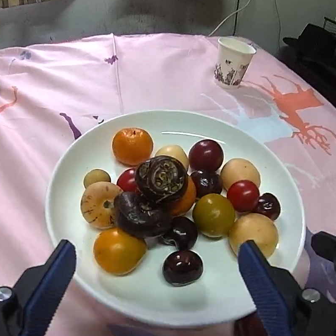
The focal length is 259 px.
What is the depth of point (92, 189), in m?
0.218
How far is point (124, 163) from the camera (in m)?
0.286
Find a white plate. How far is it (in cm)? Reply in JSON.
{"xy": [72, 163], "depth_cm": 26.0}
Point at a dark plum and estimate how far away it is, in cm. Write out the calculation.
Position in the image: (182, 268)
Endpoints: (162, 275), (202, 260)
Size in the image = sqrt((202 - 162)^2 + (275 - 260)^2) = 43 px
Physical size ≈ 3.3 cm
Distance from the camera = focal length * physical size / size in the image = 259 * 3.3 / 43 = 19.9 cm
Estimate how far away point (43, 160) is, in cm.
29.6
